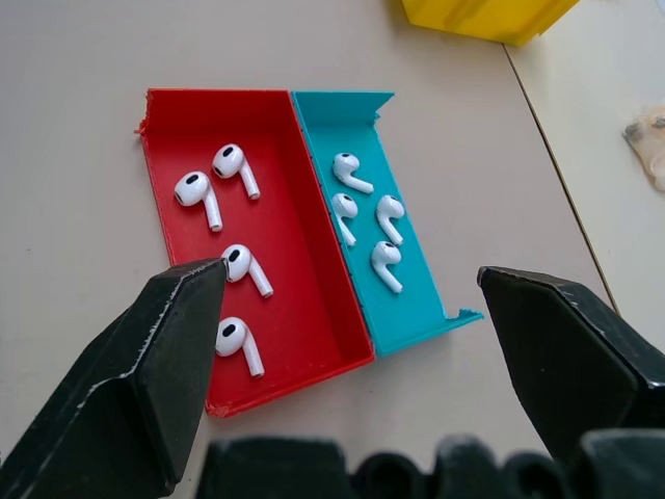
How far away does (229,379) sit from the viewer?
0.184 metres

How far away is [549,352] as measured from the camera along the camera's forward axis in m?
0.075

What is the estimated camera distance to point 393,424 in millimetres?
205

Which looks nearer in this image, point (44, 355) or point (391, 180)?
point (44, 355)

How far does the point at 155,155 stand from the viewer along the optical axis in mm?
206

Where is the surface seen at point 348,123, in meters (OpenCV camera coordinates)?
(0.013, -0.080, 0.265)

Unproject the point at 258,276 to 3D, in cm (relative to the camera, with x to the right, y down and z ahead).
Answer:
(-3.4, 1.4, 20.3)

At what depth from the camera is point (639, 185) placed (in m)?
0.398

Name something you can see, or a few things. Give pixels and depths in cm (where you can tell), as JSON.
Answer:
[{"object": "shallow red tray", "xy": [302, 198], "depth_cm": 22.0}, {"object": "teal tray", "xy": [416, 295], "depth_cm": 24.1}, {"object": "earbuds", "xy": [234, 260]}]

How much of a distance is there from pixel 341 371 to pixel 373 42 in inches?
9.79

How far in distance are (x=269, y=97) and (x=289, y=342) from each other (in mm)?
127

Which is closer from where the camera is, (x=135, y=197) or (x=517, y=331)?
(x=517, y=331)

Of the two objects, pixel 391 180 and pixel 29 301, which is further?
pixel 391 180

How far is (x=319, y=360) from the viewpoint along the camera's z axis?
204 millimetres

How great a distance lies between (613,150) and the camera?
403 millimetres

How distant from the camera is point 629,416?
6.0cm

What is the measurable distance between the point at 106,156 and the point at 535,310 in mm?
198
